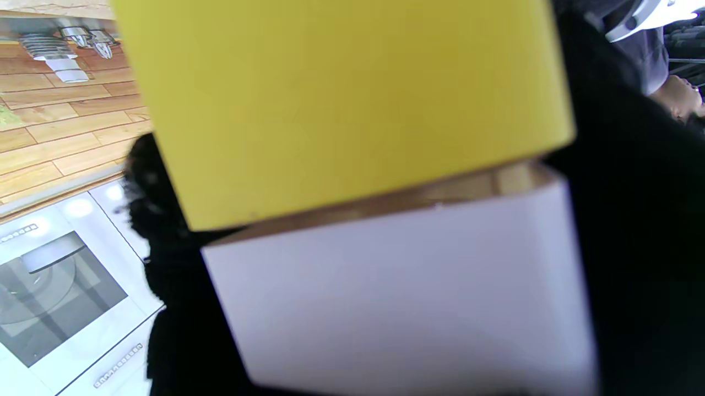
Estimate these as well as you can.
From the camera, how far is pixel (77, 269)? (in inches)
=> 16.3 in
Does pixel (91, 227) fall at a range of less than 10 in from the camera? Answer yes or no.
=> No
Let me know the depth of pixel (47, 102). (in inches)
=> 17.8 in
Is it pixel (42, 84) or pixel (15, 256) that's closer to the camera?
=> Pixel (15, 256)
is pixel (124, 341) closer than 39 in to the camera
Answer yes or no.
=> Yes
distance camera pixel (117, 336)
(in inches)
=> 16.6 in
